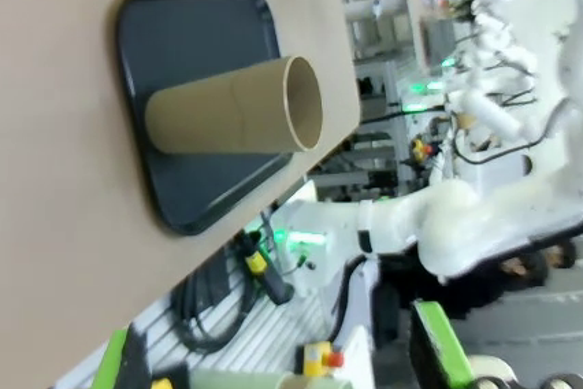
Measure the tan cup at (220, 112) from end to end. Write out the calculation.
Real span ≈ 17.0 cm
Edges: (145, 122), (320, 100)
Span in the image = √((320 - 145)² + (122 - 100)²) = 176 px
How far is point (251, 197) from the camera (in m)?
0.639
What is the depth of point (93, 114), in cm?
42.6
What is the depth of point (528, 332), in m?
3.371
